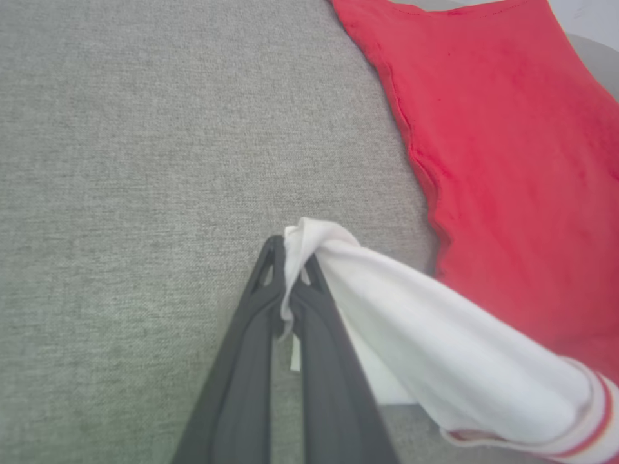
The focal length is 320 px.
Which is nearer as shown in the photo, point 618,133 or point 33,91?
point 33,91

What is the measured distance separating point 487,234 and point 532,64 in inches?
7.42

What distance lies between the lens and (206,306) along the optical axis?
127 millimetres

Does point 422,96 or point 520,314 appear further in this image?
point 422,96

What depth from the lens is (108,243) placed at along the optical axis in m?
0.126

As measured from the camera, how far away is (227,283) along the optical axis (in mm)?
132

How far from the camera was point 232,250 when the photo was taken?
138 mm

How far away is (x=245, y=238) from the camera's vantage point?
5.61 inches

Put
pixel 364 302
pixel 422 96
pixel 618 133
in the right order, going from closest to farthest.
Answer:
pixel 364 302, pixel 422 96, pixel 618 133

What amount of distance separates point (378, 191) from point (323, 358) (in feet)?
0.403

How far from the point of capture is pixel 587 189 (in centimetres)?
22.4

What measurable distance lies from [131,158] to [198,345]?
0.092 metres

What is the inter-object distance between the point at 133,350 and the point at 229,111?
0.127 meters

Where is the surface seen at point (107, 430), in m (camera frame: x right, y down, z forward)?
(-0.068, 0.067, 0.104)

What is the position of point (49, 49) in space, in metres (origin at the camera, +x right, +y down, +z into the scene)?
(-0.145, -0.102, 0.162)

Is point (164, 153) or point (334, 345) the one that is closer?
point (334, 345)

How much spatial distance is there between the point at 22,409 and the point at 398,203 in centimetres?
17.9

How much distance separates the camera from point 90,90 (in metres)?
0.156

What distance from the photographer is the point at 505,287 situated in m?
0.170

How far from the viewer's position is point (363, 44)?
0.763ft

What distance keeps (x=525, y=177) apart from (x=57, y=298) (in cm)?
26.9

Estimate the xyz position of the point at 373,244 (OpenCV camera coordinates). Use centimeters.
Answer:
(3.2, 0.6, 16.0)

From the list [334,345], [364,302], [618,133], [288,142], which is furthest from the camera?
[618,133]
